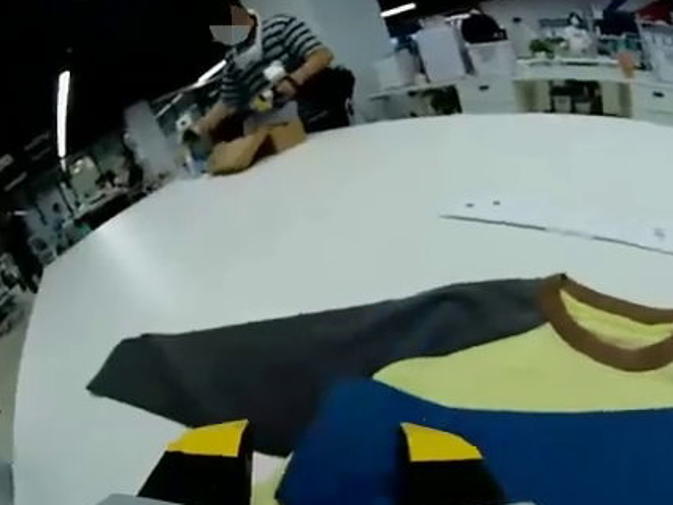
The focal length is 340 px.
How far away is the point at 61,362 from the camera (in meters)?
0.349

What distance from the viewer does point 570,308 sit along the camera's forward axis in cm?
19.5

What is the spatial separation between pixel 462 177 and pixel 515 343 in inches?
12.82

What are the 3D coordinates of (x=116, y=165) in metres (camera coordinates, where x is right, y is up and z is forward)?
(-3.279, 1.358, 4.194)

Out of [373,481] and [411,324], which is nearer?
[373,481]

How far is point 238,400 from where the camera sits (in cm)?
21.9

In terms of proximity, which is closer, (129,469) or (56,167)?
(129,469)

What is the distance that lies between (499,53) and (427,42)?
508 mm

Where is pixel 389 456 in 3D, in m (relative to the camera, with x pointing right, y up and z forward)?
(0.028, -0.101, 0.144)

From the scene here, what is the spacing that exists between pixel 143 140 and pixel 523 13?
605.1 cm

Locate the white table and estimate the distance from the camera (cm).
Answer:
(315, 235), 42.9 cm

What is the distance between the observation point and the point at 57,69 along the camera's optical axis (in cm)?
250.2

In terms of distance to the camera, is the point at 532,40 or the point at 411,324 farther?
the point at 532,40

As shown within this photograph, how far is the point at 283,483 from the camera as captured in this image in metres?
0.140

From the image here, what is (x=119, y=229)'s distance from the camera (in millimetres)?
1014

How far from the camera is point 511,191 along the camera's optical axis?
37.9cm

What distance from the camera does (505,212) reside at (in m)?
0.341

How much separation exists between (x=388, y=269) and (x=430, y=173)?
258 millimetres
